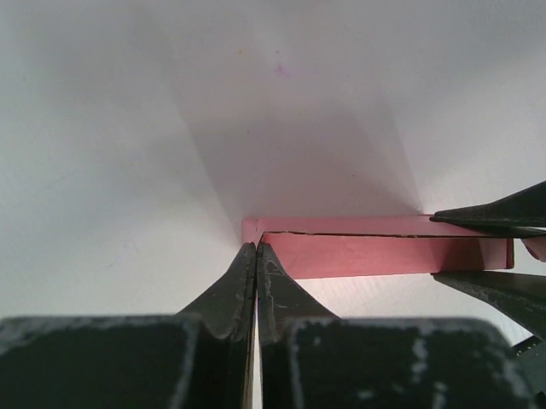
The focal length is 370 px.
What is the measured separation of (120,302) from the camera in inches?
9.23

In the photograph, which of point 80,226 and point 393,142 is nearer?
point 80,226

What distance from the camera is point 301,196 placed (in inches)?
9.74

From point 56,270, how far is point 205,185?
10.8 centimetres

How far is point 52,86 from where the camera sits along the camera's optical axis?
216mm

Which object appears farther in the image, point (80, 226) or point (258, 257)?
point (80, 226)

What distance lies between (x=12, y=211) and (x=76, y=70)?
0.313 feet

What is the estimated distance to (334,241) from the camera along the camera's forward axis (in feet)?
0.529

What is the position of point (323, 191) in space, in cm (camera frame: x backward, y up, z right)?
(-24.9, 0.9, 3.4)

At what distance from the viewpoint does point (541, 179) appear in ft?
0.903

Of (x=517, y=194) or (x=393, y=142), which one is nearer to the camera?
(x=517, y=194)

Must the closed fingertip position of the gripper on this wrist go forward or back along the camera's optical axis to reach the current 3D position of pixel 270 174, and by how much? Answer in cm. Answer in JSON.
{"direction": "forward", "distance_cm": 9.3}

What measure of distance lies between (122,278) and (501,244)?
21.7cm

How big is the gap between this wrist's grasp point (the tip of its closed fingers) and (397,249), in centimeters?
6.7

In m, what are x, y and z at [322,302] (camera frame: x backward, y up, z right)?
(-0.258, -0.068, 0.034)

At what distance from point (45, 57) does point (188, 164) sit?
0.105 m

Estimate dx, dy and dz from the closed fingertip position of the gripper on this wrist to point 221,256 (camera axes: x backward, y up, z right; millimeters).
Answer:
(-93, -16, -28)

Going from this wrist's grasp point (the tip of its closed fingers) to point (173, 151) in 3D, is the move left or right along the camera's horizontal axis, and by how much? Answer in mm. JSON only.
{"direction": "left", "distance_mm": 56}

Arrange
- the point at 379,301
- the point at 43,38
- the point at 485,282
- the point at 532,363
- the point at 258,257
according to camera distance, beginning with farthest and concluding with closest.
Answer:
the point at 532,363 > the point at 379,301 > the point at 43,38 > the point at 485,282 > the point at 258,257

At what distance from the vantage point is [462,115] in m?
0.260

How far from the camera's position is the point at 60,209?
223 millimetres

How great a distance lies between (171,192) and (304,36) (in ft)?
0.435

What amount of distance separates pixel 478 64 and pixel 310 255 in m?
0.200

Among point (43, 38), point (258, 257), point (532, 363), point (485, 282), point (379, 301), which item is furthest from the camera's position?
point (532, 363)

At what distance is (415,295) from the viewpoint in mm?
268

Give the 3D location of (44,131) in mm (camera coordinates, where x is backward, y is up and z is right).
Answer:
(-217, 44, -139)

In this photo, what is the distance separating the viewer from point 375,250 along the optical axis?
167 millimetres
